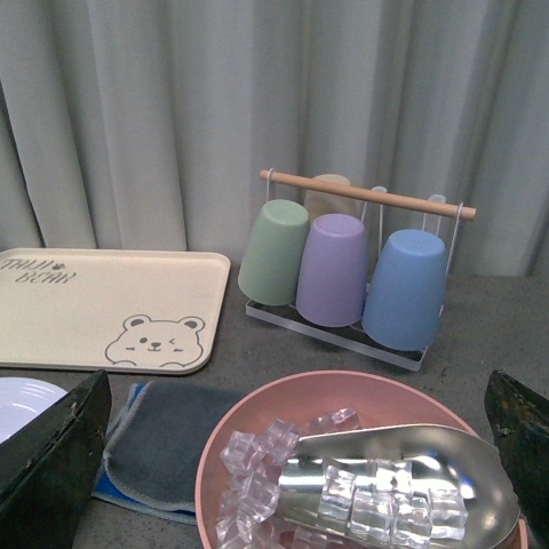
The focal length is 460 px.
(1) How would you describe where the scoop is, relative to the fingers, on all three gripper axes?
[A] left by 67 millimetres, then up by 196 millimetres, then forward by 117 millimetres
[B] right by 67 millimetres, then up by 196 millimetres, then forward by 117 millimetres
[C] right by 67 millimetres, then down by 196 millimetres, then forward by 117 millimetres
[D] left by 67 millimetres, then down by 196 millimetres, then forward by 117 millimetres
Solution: [C] right by 67 millimetres, then down by 196 millimetres, then forward by 117 millimetres
